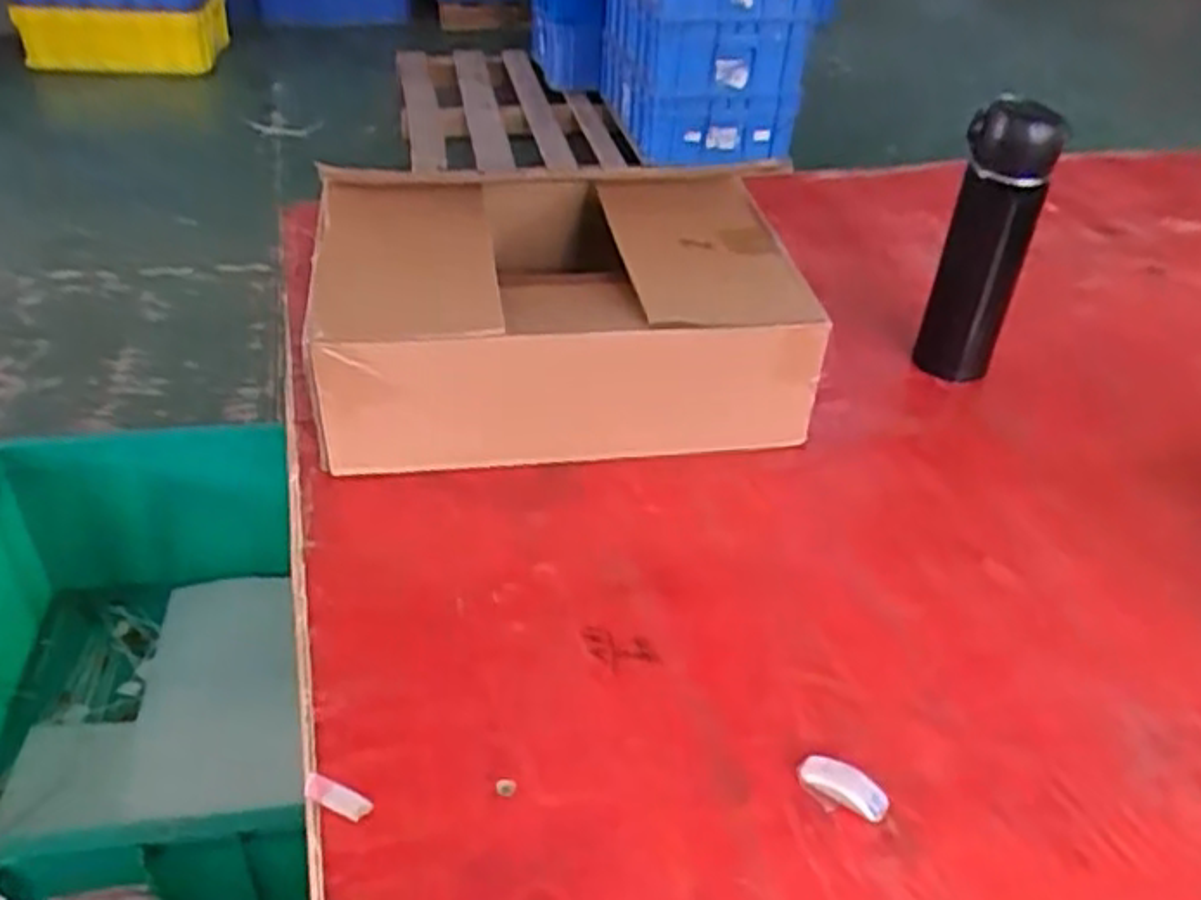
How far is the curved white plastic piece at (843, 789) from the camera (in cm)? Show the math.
Edges: (801, 762), (888, 809)
Actual size ≈ 5.1 cm
Size in pixels = √((888 - 801)² + (809 - 762)²) = 99 px
Focal length ≈ 1020 px
Depth = focal length × actual size / size in pixels = 1020 × 5.1 / 99 = 52.5 cm
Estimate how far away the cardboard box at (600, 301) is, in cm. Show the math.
Edges: (304, 320), (831, 327)
Actual size ≈ 39.7 cm
Size in pixels = √((831 - 304)² + (327 - 320)²) = 527 px
Depth = focal length × actual size / size in pixels = 1020 × 39.7 / 527 = 76.8 cm
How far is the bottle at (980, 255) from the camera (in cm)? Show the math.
Edges: (1029, 98), (933, 376)
Actual size ≈ 23.3 cm
Size in pixels = √((1029 - 933)² + (376 - 98)²) = 294 px
Depth = focal length × actual size / size in pixels = 1020 × 23.3 / 294 = 80.8 cm
